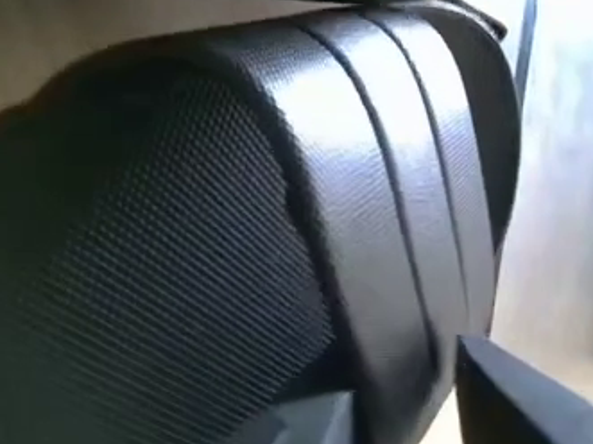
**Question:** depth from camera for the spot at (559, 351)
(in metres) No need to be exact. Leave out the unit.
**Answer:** 2.16

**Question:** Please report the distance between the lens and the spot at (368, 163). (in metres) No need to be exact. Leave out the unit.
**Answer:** 0.11

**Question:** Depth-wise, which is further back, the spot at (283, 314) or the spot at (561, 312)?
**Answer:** spot at (561, 312)

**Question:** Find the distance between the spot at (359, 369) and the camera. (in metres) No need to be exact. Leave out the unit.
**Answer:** 0.10

